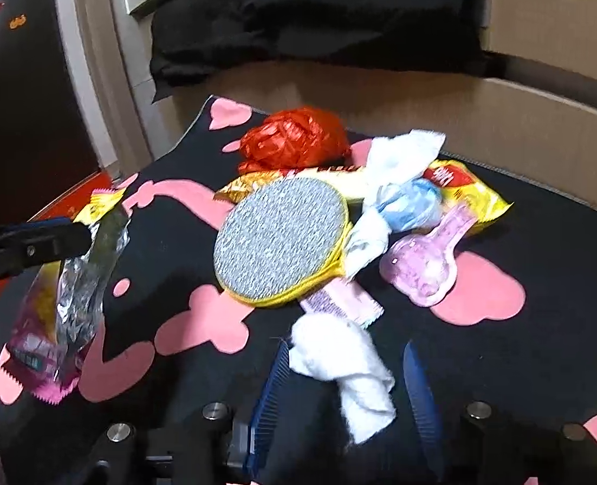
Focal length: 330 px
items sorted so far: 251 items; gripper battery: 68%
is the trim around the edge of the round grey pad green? no, the trim around the round grey pad is yellow.
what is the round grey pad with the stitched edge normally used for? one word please scrubbing
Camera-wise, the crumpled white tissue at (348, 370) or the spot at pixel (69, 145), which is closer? crumpled white tissue at (348, 370)
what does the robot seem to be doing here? it seems to be picking up bits of trash and other small items from a cloth-covered table.
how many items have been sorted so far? 251 items have been sorted so far.
